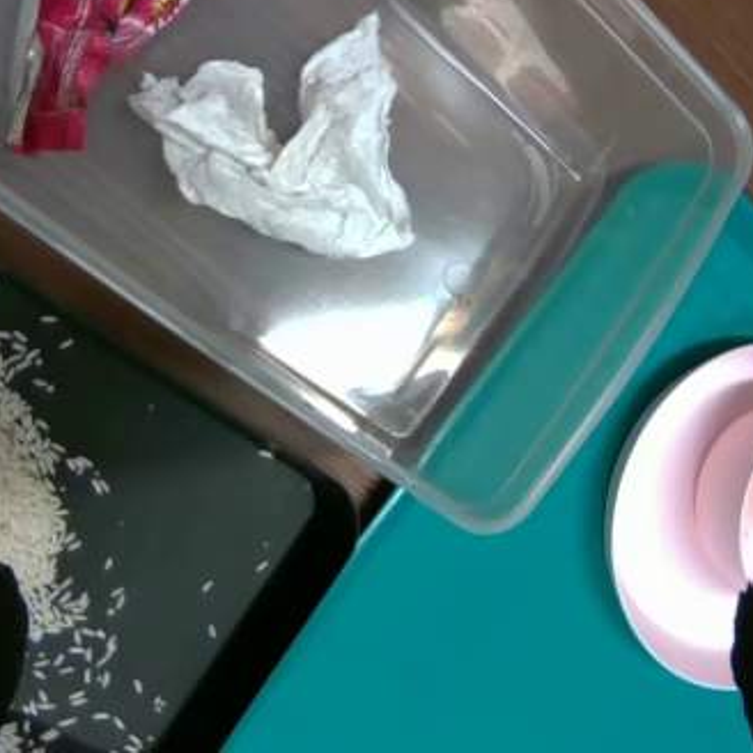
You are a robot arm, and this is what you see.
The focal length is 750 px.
To be level with the teal tray at [464, 650], the gripper must still advance 193 mm.
Measured at the fingertips, my distance to the pink bowl at [744, 554] is 328 mm.
The lateral offset of the teal tray at [464, 650] from the gripper fingertips is 40 mm to the right.
Looking through the wrist camera, the vertical separation between the gripper's forward line and the teal tray at [464, 650] is 227 mm down.
